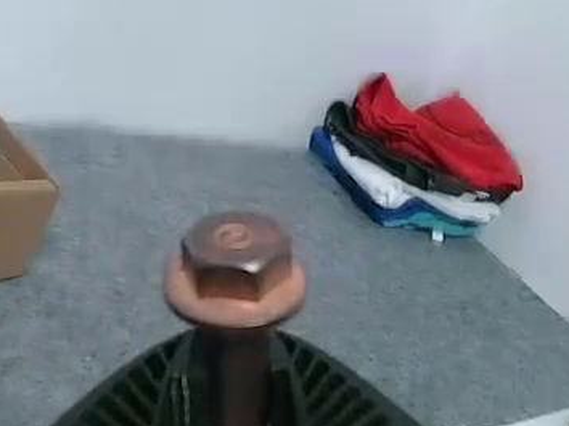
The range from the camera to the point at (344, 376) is 112 mm.
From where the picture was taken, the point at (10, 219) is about 382 mm away.
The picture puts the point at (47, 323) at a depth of 400 mm.
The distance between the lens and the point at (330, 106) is 769 mm.
